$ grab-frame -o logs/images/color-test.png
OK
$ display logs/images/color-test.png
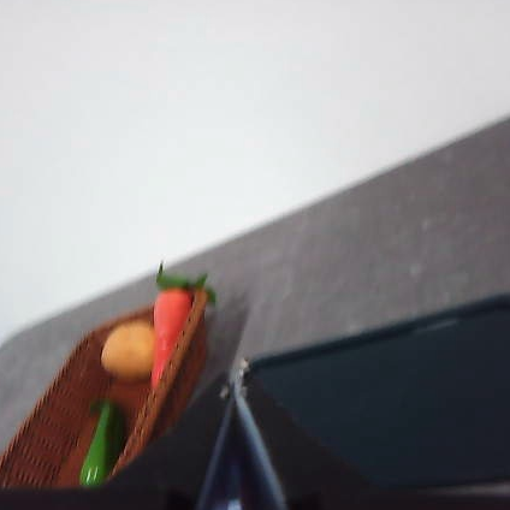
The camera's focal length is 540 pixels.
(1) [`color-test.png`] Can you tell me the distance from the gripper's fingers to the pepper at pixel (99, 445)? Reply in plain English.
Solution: approx 15.7 in
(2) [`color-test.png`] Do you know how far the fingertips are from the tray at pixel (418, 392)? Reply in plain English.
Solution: About 11.9 in.
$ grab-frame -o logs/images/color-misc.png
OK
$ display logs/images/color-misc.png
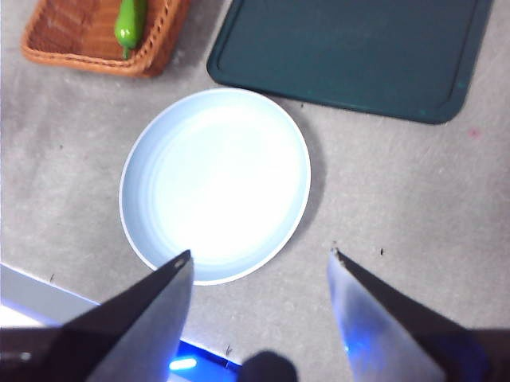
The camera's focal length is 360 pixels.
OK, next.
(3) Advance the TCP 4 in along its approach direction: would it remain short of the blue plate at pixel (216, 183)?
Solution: Yes
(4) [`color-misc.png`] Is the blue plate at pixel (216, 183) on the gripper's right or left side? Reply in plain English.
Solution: That's left.
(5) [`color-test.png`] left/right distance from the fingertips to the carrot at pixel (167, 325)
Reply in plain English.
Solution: Just about 2.7 in left.
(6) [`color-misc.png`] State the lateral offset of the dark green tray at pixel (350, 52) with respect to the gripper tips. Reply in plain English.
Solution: 3.6 in right to line up with the dark green tray at pixel (350, 52).
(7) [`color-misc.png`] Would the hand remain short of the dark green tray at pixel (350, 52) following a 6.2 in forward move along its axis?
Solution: Yes
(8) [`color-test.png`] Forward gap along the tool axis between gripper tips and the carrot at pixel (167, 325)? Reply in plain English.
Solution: 15.4 in along the approach axis.
